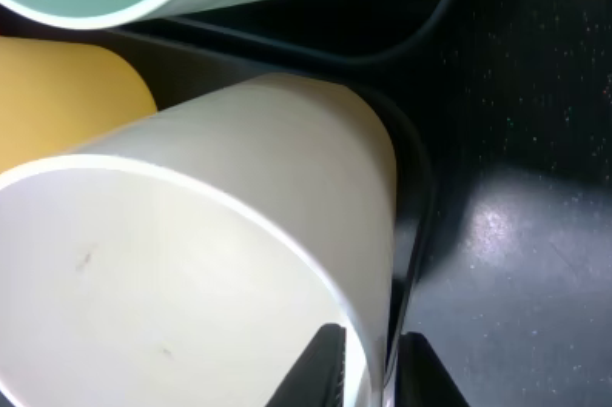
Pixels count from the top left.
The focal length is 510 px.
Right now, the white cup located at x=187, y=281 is 2.3 inches from the gripper tips.
